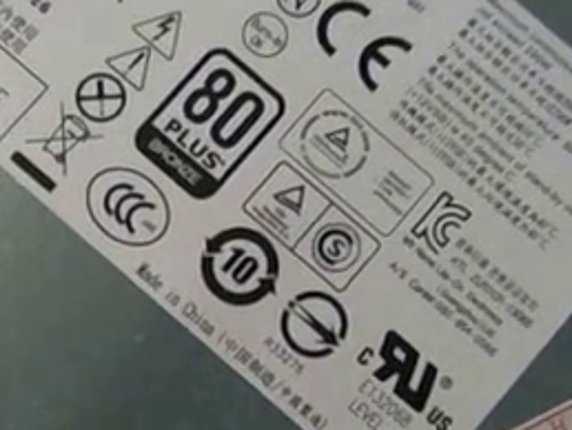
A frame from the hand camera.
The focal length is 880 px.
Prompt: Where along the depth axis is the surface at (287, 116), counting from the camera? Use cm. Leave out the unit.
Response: 8.2

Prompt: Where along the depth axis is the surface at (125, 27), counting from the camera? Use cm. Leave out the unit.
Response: 8.1

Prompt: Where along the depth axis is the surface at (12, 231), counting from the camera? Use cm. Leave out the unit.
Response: 7.5

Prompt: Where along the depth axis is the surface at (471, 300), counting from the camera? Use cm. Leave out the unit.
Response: 8.2

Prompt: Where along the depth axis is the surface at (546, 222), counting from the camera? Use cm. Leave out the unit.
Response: 8.5

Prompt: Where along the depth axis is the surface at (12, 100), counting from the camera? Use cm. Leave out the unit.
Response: 7.7

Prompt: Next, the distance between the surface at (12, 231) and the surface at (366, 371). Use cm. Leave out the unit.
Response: 3.4

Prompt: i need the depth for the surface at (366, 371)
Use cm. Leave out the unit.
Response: 7.9

